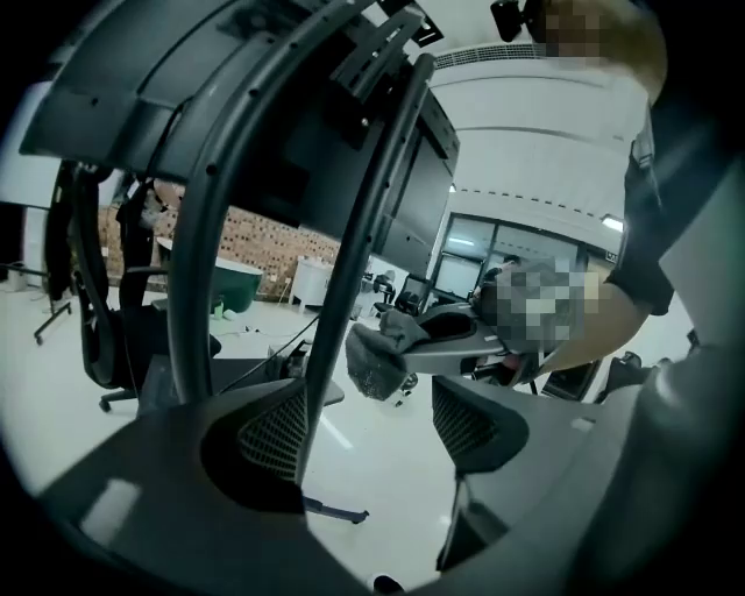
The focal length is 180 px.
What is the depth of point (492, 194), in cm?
255.7
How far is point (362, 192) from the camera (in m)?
0.254
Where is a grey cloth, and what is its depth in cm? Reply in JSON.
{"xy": [376, 371], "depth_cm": 14.9}
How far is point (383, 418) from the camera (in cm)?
110.4
